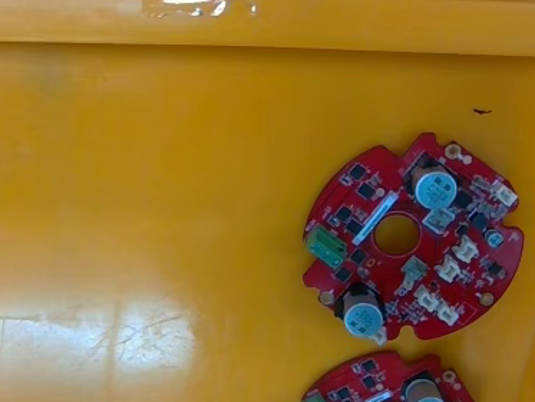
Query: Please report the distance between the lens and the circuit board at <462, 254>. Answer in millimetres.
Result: 240 millimetres
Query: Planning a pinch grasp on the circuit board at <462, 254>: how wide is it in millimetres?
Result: 89 millimetres
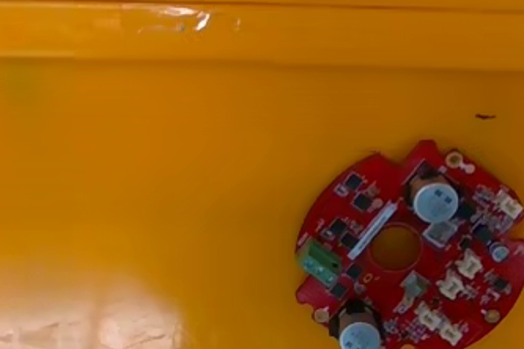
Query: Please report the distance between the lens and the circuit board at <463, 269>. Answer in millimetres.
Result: 241 millimetres
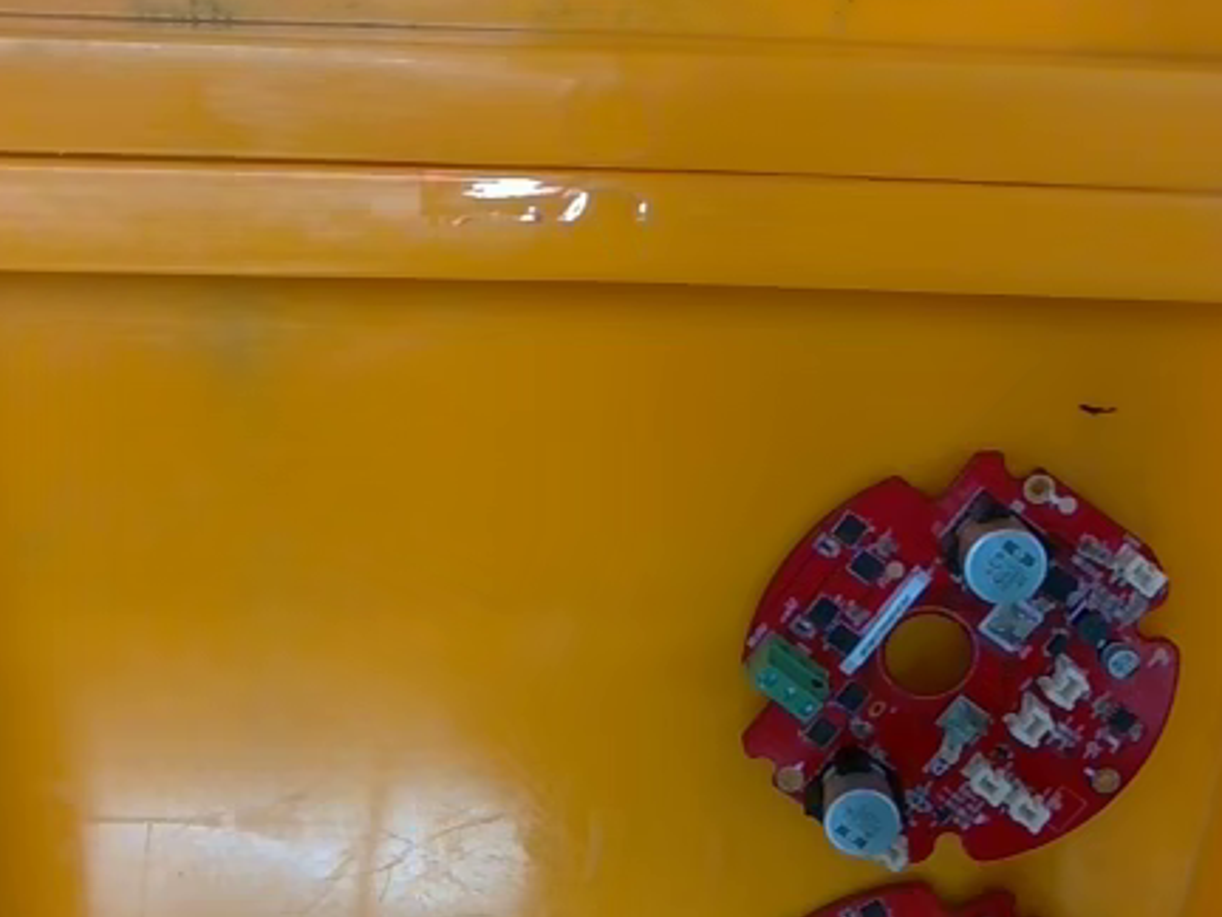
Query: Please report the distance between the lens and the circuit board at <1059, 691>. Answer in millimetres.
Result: 239 millimetres
